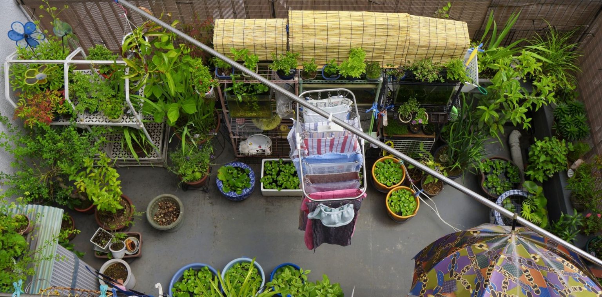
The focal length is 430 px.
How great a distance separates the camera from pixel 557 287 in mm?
2682

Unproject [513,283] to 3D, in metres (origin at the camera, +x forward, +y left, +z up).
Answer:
(2.73, -1.35, -0.85)

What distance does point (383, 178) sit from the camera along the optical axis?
5.01 metres

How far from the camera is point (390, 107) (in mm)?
4672

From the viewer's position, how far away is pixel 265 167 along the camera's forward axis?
16.6 ft

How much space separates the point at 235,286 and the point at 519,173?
11.5 feet

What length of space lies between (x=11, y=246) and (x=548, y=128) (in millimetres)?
5523

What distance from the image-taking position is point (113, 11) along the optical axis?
15.9 ft

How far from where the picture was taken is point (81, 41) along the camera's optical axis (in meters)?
5.22

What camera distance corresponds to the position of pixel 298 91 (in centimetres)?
437

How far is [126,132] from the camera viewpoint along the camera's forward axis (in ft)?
15.4

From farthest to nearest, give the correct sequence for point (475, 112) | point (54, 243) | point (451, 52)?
point (475, 112) > point (451, 52) > point (54, 243)

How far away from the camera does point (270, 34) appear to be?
13.7ft

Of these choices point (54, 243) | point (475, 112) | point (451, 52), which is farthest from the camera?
point (475, 112)

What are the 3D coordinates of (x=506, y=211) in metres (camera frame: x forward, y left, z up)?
(2.33, -1.12, -0.34)

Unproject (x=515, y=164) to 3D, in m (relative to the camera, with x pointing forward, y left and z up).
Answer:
(5.13, -2.55, -0.19)

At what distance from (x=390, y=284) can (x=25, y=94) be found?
430 centimetres

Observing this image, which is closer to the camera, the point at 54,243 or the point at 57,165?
the point at 54,243

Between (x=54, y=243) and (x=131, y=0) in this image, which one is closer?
(x=54, y=243)

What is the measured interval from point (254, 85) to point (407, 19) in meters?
1.62

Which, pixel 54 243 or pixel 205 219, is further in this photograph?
pixel 205 219

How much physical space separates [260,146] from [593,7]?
13.5 feet

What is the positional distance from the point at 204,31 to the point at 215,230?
2.32m
